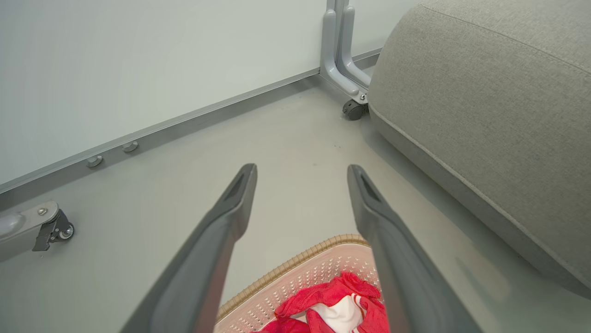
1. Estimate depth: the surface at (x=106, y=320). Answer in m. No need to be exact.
Maybe 0.34 m.
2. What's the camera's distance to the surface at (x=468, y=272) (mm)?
About 382 mm from the camera.
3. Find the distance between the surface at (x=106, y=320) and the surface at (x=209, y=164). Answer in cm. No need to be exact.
33 cm
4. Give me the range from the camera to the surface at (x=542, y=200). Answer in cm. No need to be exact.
29 cm from the camera.
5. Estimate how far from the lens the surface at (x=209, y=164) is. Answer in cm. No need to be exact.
The surface at (x=209, y=164) sits about 53 cm away.
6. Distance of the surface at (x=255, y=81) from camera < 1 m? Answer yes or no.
yes
